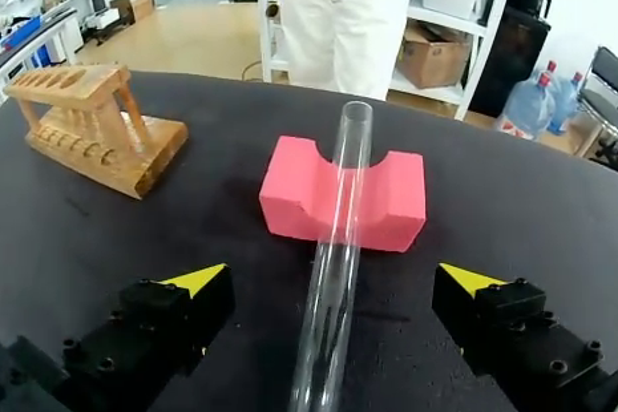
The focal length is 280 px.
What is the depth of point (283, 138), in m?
0.150
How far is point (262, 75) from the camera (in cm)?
170.2
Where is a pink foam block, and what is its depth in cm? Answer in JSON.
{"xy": [392, 211], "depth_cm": 12.7}
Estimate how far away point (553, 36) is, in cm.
127.4
